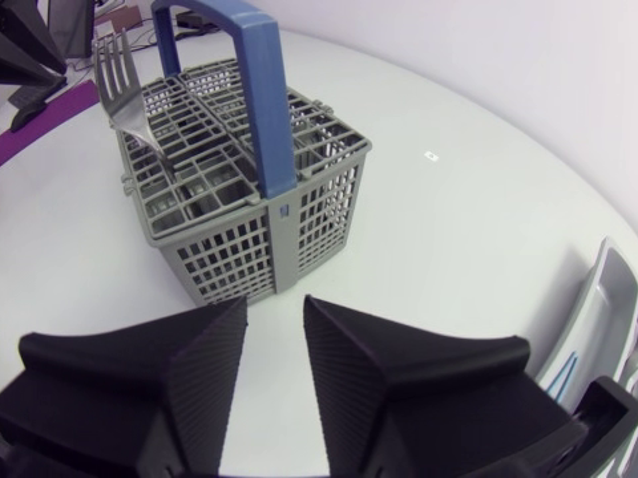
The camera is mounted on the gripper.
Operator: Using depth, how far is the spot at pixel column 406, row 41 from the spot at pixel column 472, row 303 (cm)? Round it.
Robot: 58 centimeters.
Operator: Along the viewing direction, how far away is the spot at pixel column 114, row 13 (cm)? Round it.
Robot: 129 centimeters.
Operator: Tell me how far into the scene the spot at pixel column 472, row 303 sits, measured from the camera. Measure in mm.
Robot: 256 millimeters.
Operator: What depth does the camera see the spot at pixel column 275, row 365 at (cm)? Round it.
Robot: 22 centimeters.
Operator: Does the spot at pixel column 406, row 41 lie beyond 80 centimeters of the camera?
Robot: No.
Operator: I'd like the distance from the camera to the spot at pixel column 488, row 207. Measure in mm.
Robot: 333 millimeters.
